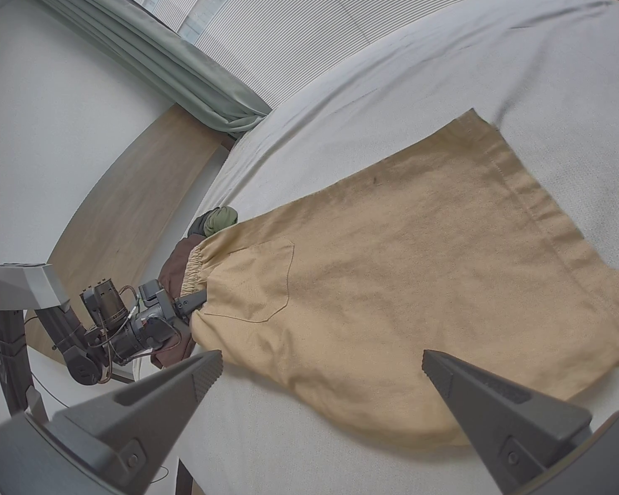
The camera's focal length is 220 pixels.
closer to camera (the spot at (403, 229) vs the spot at (136, 154)):
The spot at (403, 229).
closer one (the spot at (202, 423), the spot at (420, 250)):
The spot at (420, 250).
the spot at (137, 159) distance to camera:
86.7 cm.
